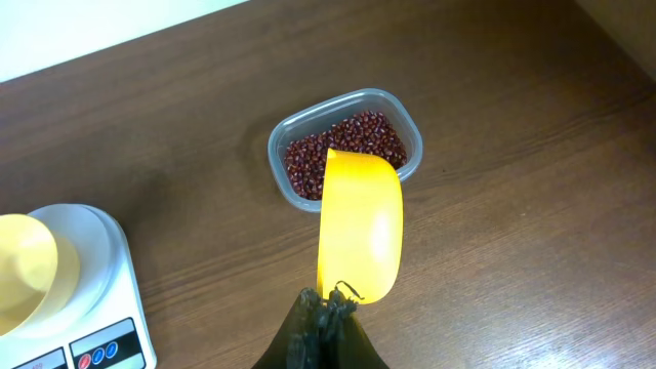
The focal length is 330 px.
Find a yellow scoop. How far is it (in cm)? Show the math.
Pixel: (361, 234)
Edge pixels: (356, 290), (367, 155)
Size in pixels = √((367 − 356)² + (290 − 155)²) = 135 px
Physical size ≈ 4.5 cm
Depth = focal length × physical size / size in pixels = 330 × 4.5 / 135 = 11.0 cm
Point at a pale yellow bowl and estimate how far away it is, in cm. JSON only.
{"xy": [39, 261], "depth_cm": 35.7}
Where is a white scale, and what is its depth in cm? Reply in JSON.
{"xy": [94, 337], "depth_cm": 34.6}
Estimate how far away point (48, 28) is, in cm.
46.6
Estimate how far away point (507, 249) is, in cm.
38.4
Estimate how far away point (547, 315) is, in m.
0.356
